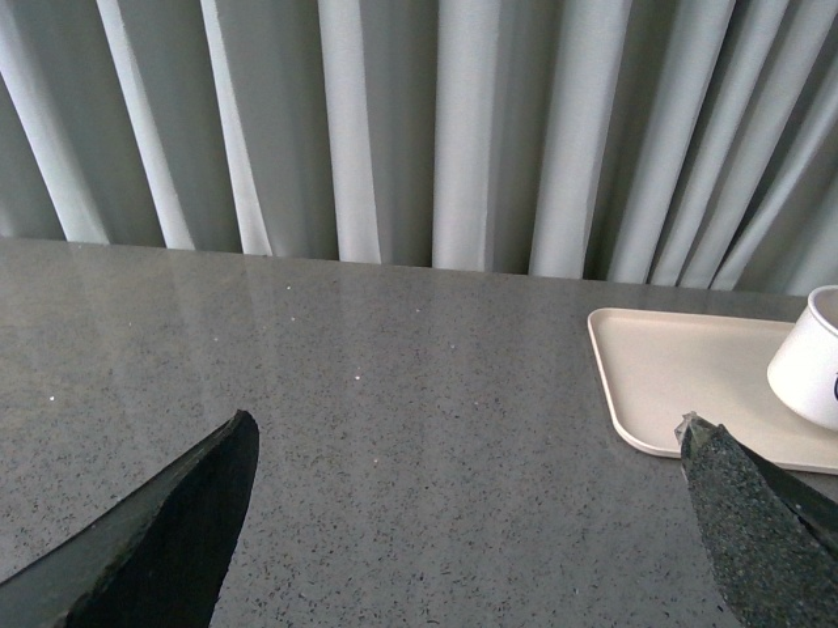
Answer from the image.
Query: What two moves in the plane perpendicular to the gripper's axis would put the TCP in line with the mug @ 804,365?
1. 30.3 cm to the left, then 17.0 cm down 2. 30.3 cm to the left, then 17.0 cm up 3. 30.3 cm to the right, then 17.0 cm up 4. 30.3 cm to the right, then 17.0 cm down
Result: 4.
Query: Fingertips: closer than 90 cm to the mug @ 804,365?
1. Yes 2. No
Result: 1.
